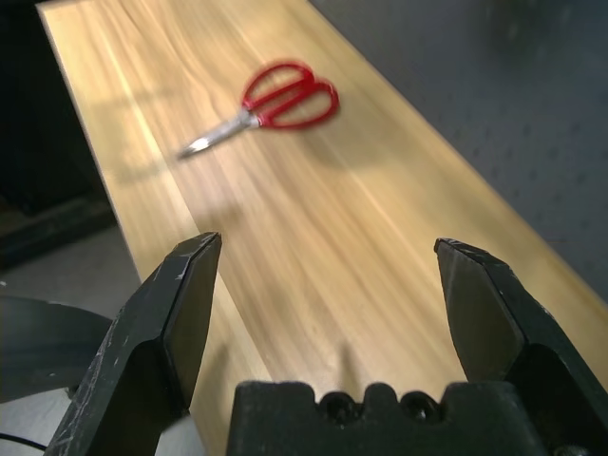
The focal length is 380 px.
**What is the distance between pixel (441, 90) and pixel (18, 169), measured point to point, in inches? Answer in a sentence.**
Measured point to point, pixel (441, 90) and pixel (18, 169) are 35 inches apart.

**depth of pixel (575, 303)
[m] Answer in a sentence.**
Relative to the camera, pixel (575, 303) sits at a depth of 0.27 meters.

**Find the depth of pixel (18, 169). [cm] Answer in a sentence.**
Seen from the camera, pixel (18, 169) lies at a depth of 83 centimeters.

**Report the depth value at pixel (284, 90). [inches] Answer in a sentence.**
Pixel (284, 90) sits 14 inches from the camera.

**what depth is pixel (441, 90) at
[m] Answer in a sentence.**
In camera coordinates, pixel (441, 90) has a depth of 0.32 meters.

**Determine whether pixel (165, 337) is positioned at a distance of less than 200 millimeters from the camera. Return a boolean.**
True

